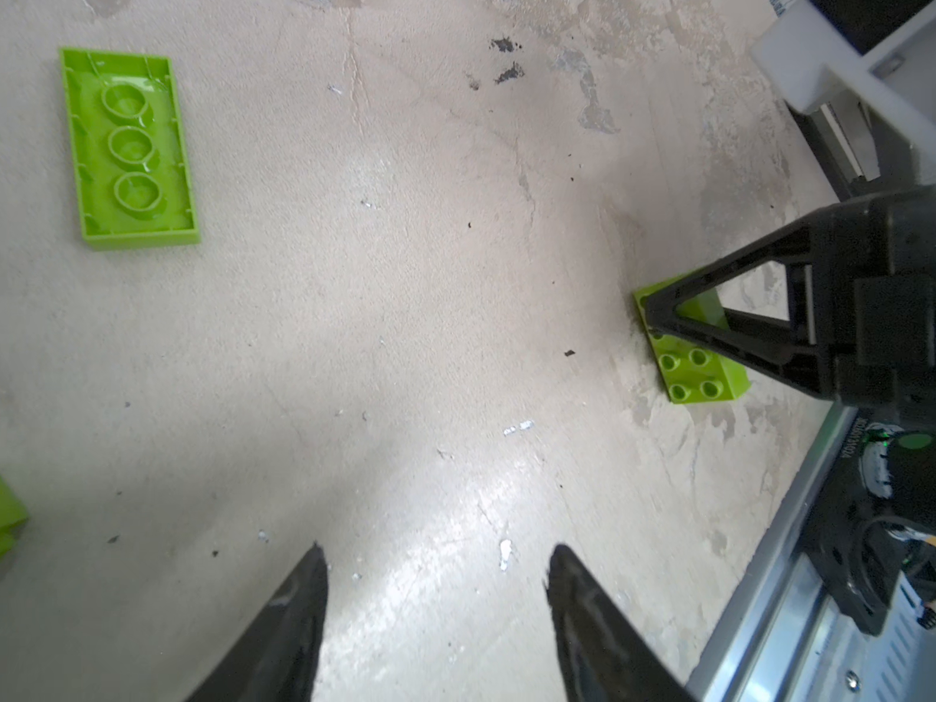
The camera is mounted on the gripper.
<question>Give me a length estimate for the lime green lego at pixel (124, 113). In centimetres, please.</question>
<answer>6.6 centimeters</answer>
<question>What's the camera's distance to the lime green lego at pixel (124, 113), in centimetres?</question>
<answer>13.7 centimeters</answer>
